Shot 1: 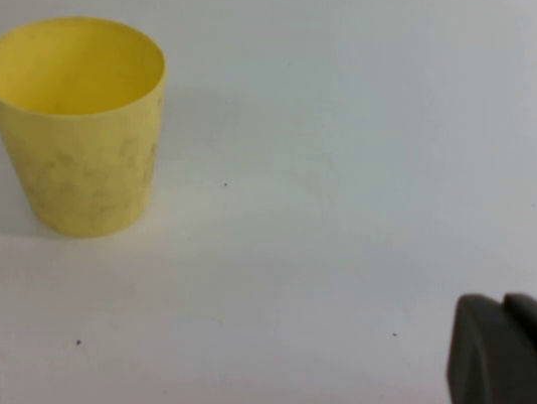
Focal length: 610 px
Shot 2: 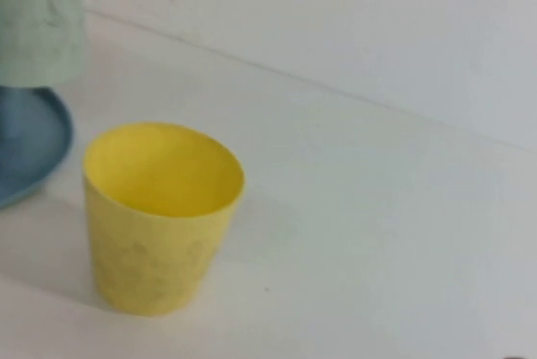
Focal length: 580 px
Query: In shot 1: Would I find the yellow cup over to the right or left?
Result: Left.
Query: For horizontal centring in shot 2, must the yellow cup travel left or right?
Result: Right.
